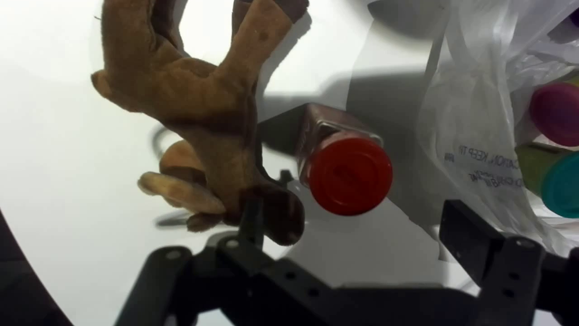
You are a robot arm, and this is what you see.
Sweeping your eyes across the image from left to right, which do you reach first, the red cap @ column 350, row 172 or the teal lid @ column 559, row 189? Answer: The red cap.
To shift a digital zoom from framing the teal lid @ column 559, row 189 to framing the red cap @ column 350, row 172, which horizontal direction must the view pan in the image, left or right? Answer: Left.
